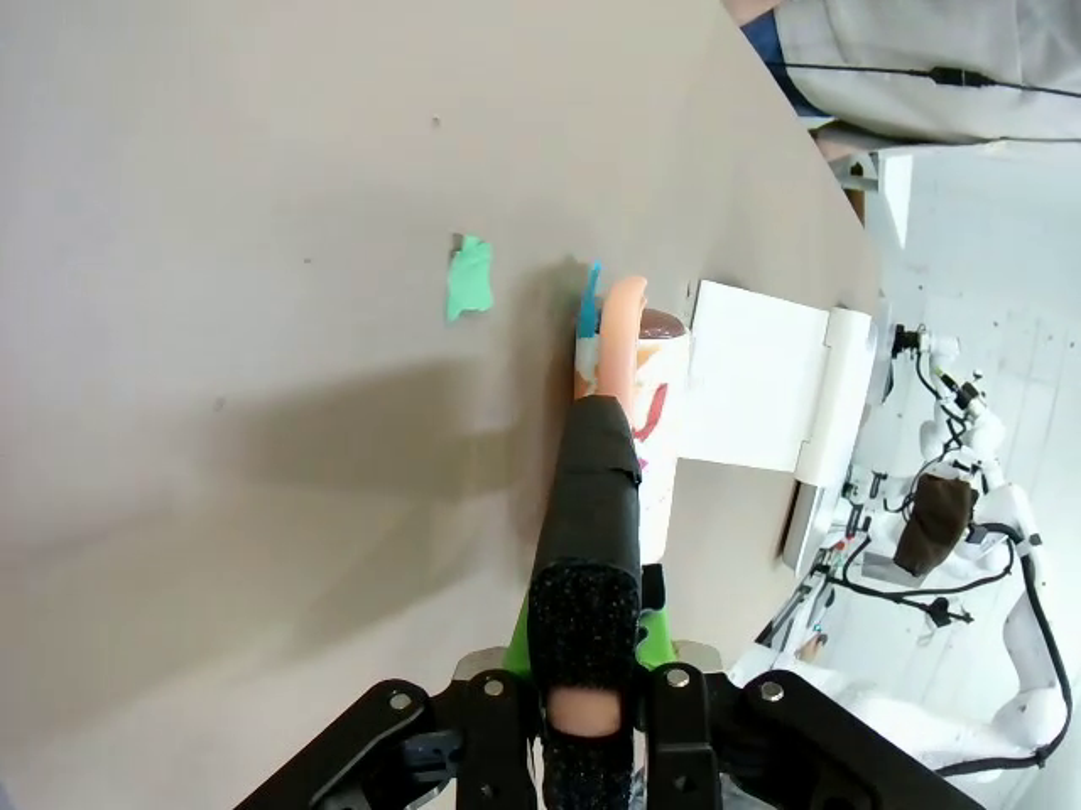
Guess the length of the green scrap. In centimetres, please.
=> 2.5 centimetres
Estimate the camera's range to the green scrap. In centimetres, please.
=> 18.9 centimetres
